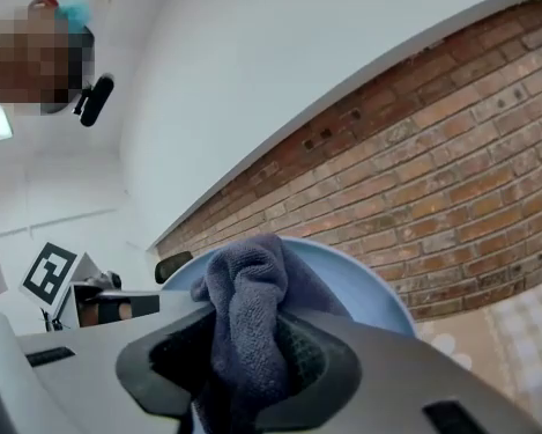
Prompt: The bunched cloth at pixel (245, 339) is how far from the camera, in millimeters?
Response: about 78 mm

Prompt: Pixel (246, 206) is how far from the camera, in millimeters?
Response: about 920 mm

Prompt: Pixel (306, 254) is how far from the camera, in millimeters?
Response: about 163 mm

